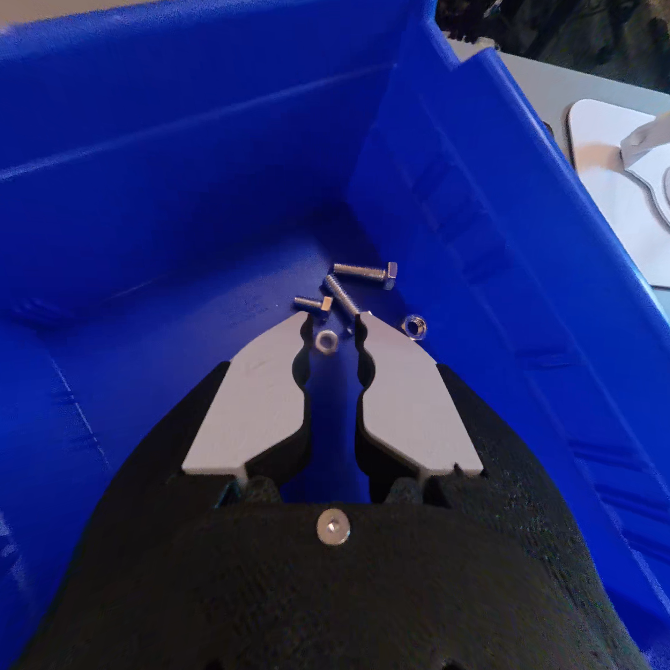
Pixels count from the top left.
What's the difference between how far the small silver nut near (326, 342) is and how far the point at (510, 135) is from the camera? In mm, please. Tell me briefly.
=> By about 74 mm.
The point at (455, 302) nearer to the lens than the blue bin near (181, 145)? True or false?
=> false
What's the depth to the point at (587, 66)? In mm, please. Tell me briefly.
=> The depth is 1395 mm.
camera distance: the point at (16, 141) less than the point at (414, 67)? True or false?
=> true
Distance of the point at (111, 365) from camera < 300 mm? True or false?
=> true
Estimate the distance that separates the blue bin near (181, 145) and the small silver nut near (326, 342). In mm, please. Tell me briefly.
=> roughly 112 mm
Tell me how far into the scene the point at (186, 37) sits, measured from the camera. In mm, please. Tell me briefly.
=> Its depth is about 77 mm.
